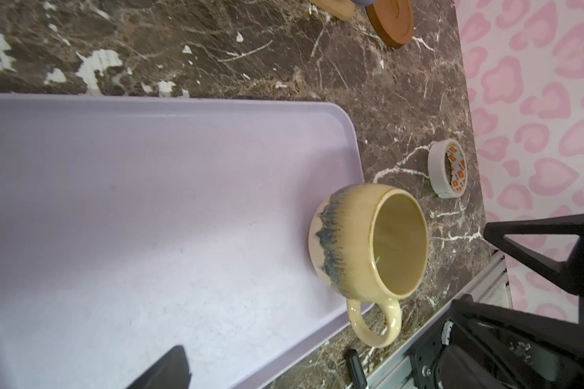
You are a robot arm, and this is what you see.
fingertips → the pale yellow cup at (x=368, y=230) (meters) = 0.12
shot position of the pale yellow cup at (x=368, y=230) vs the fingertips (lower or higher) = higher
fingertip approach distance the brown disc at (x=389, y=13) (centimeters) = 40
